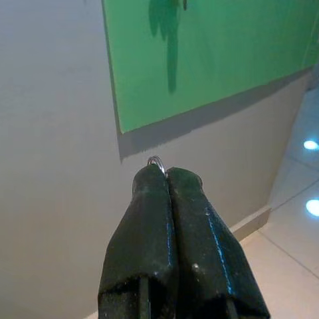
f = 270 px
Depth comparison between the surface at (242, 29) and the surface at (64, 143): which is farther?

surface at (242, 29)

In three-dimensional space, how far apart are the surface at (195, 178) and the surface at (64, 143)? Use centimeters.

35.1

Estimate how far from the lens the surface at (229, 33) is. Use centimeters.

47.6

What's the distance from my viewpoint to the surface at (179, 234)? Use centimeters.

6.4

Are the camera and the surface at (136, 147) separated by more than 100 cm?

no

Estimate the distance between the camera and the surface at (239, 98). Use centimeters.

61.0

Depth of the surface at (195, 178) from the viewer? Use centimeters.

9.0

